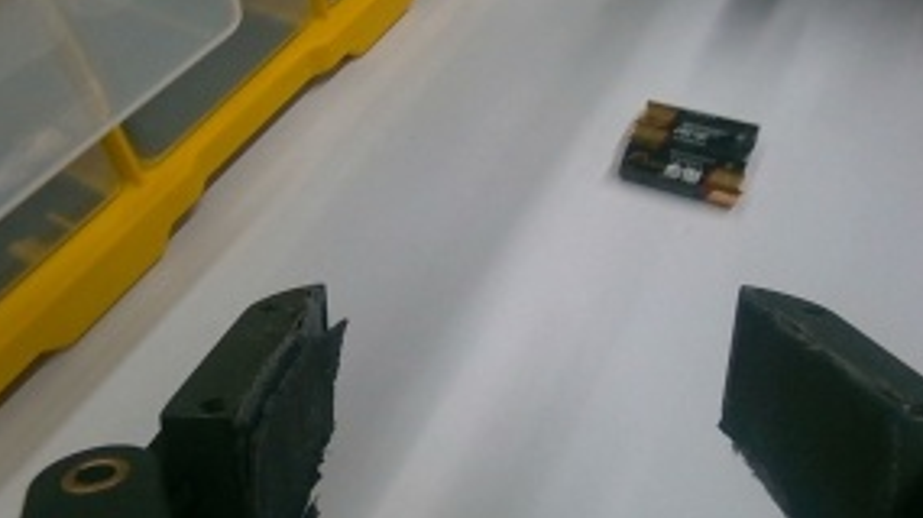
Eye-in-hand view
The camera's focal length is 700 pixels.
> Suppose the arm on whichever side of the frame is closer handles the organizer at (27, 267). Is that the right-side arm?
No
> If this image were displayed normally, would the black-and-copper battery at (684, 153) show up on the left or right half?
Right
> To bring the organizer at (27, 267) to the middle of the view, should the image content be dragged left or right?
Right
